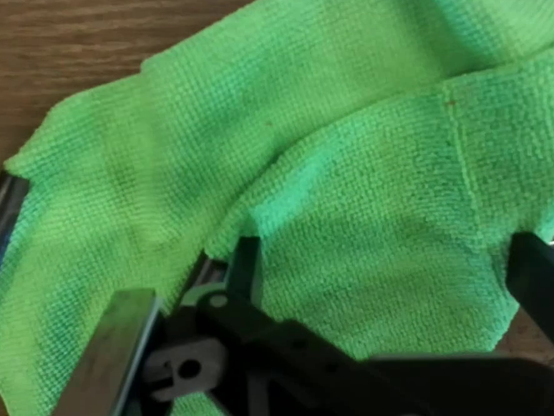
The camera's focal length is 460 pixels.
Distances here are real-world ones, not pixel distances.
[INFO] Euclidean the spot at (x=351, y=275)–the spot at (x=276, y=157): 2 inches
[INFO] the spot at (x=370, y=351) distance to camera: 6 inches
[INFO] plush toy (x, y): Not found
